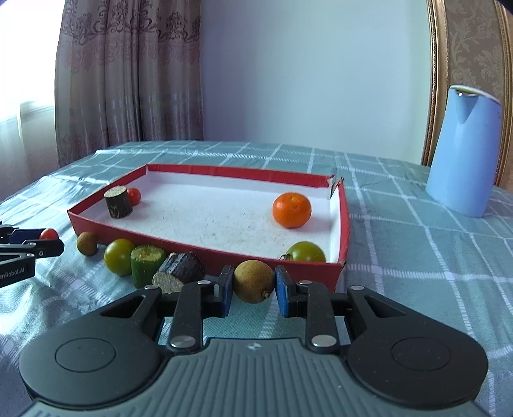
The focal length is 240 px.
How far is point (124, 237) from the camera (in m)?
0.21
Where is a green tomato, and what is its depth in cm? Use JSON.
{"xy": [305, 252], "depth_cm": 18.8}
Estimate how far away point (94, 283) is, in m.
0.19
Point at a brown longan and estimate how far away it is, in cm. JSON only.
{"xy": [253, 281], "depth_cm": 12.1}
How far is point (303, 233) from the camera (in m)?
0.27
